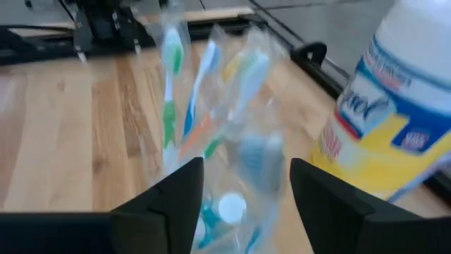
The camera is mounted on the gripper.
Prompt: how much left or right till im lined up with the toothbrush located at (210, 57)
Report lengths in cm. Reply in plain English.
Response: I'd say 2.6 cm to the left.

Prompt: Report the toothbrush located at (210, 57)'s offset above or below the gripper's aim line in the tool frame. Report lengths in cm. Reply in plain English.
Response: You'd move 4.1 cm up.

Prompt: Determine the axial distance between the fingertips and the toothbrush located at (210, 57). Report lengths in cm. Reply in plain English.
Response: About 14.4 cm, forward only.

